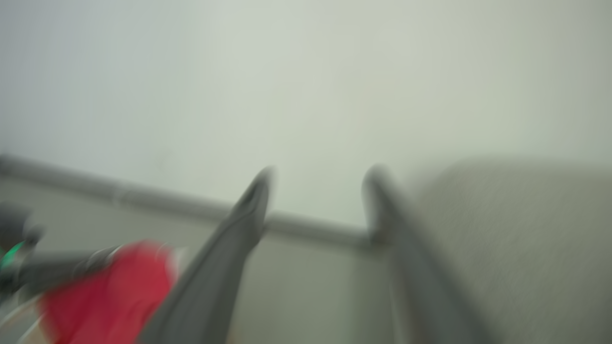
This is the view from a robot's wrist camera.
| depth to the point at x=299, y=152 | 46cm |
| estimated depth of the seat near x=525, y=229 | 21cm |
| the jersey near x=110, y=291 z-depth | 26cm |
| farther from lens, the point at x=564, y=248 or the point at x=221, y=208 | The point at x=221, y=208 |
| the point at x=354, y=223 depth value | 55cm |
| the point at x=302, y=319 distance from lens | 46cm |
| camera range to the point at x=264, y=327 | 44cm |
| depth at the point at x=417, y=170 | 43cm |
